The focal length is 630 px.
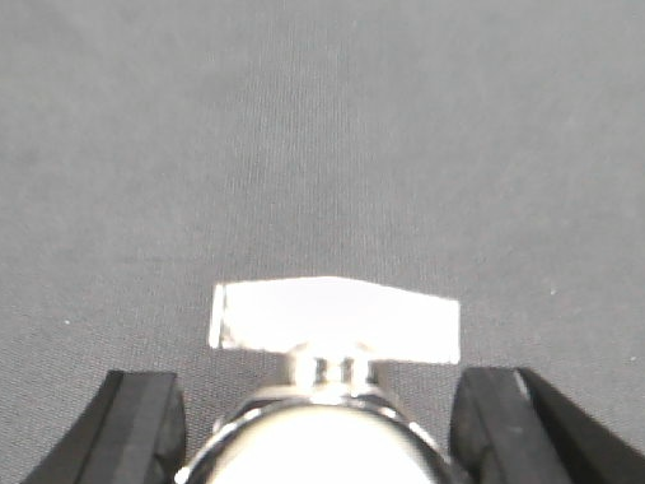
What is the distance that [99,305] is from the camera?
338 mm

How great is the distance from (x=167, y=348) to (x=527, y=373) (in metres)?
0.249

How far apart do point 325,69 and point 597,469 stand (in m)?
0.401

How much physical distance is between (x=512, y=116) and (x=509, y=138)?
20 mm

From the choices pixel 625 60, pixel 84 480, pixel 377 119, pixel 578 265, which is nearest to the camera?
pixel 84 480

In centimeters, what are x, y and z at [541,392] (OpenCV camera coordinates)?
(3.4, 2.4, 9.9)

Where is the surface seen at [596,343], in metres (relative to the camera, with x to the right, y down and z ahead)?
(0.147, 0.055, 0.343)

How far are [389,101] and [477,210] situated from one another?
0.103m

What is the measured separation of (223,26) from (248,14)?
0.023 m

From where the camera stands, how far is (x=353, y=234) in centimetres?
36.7

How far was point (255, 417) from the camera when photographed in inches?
3.79

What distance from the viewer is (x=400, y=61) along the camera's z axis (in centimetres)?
45.7

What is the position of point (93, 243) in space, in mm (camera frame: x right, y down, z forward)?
(-131, 1, 360)

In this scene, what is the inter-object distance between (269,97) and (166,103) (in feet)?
0.228

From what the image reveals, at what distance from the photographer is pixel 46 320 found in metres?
0.332

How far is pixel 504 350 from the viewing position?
1.104 feet

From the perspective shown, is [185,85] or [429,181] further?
[185,85]

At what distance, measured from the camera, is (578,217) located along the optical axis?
0.390 metres

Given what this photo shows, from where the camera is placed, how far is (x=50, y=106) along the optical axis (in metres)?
0.421

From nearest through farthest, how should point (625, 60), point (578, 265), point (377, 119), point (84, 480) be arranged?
point (84, 480) < point (578, 265) < point (377, 119) < point (625, 60)

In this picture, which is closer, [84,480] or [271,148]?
[84,480]

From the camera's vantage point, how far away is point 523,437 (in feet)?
0.300

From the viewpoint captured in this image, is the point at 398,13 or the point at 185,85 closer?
the point at 185,85
